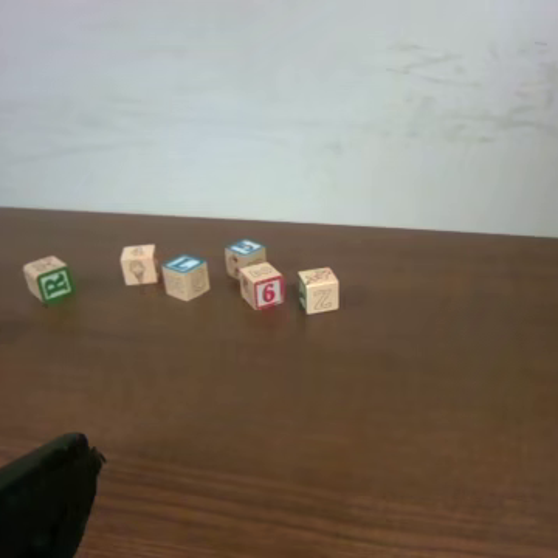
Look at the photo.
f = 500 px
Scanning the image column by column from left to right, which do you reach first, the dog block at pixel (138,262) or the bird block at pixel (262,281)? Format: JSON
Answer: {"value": "the dog block"}
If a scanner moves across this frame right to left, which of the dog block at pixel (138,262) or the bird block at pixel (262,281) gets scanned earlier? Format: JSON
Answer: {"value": "the bird block"}
